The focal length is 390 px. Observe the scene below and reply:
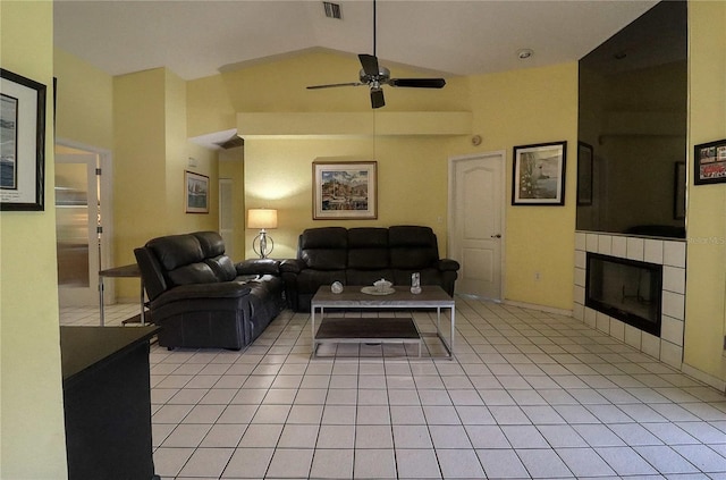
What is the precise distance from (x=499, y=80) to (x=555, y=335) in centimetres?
329

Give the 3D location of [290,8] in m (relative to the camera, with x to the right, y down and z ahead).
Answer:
(-0.81, -2.60, 4.35)

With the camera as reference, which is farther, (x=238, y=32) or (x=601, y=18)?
(x=238, y=32)

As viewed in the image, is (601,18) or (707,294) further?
(601,18)

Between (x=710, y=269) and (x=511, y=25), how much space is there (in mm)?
2922

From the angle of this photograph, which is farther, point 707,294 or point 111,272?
point 111,272

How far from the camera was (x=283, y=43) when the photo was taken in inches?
201

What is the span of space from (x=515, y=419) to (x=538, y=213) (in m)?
3.18

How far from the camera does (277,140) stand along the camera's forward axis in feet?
18.8

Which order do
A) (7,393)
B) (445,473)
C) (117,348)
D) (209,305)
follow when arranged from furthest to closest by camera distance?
(209,305) → (445,473) → (117,348) → (7,393)

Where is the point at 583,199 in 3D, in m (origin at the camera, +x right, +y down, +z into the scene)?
(2.49, -0.46, 4.38)

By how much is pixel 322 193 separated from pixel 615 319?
3.93 m

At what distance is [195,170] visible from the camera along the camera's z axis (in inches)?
239

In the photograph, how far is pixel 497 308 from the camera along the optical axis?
195 inches

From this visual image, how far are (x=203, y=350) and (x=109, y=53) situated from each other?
12.1ft

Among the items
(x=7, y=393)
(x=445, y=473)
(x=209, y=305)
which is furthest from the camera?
(x=209, y=305)

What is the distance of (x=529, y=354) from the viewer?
10.9 ft

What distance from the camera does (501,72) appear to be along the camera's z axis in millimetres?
5047

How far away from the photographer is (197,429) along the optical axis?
2170mm

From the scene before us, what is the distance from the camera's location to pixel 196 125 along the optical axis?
5.66m

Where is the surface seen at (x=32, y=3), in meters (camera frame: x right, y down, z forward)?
(-0.72, -0.51, 0.84)

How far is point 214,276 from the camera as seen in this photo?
13.2ft

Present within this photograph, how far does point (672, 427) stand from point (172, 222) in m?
5.53
